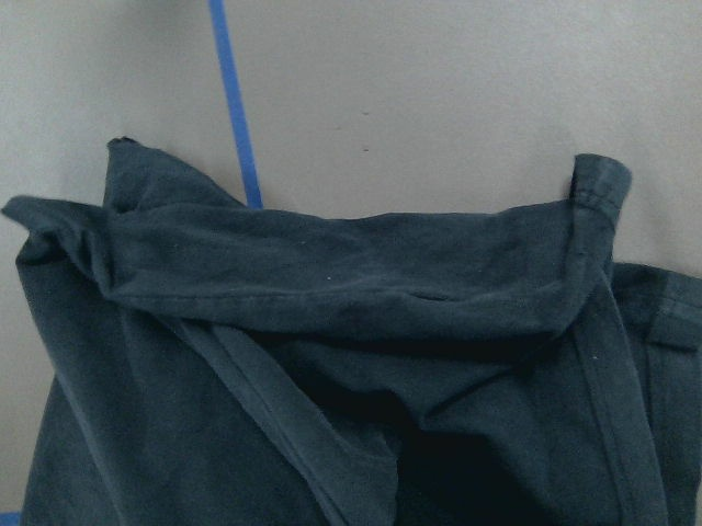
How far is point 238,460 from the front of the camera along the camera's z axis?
0.832ft

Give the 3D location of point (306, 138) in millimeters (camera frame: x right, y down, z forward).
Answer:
(-27, -73, 301)

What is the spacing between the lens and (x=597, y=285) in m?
0.23

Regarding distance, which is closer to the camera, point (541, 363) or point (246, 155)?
point (541, 363)

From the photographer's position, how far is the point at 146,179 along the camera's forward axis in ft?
0.93

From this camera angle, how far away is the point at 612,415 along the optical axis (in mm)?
224

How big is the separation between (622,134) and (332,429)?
201 mm

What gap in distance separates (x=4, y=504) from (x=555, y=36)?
462mm

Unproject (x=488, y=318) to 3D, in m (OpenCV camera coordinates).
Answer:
(0.058, 0.024, 0.216)

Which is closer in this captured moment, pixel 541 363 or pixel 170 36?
pixel 541 363

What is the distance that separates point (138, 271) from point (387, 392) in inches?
5.35

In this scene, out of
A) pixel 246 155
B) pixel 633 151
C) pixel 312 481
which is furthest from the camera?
pixel 246 155

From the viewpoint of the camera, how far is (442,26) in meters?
0.28

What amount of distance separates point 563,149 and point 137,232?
221 millimetres

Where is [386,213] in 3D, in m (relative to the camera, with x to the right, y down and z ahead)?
(0.019, -0.027, 0.285)

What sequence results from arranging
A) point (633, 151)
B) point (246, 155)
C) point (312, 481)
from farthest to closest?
point (246, 155), point (633, 151), point (312, 481)

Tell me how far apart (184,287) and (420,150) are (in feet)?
0.47

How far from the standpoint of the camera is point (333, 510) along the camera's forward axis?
0.21 meters

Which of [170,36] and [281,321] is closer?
[281,321]

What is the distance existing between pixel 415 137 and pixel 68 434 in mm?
253

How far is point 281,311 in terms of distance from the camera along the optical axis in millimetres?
232

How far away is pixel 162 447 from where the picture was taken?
0.838 feet

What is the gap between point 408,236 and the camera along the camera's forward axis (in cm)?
26.9
